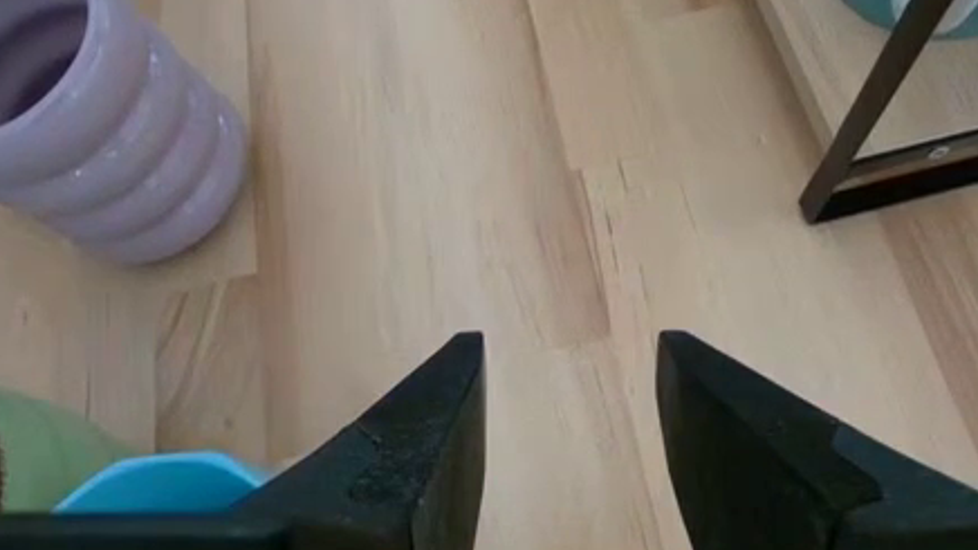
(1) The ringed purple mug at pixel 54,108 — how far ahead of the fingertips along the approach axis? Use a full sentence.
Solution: The forward distance from the fingertips along the tool axis to the ringed purple mug at pixel 54,108 is 12.9 centimeters.
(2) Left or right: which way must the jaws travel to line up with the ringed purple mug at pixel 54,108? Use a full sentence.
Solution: To bring the tool in line with the ringed purple mug at pixel 54,108, nudge it left.
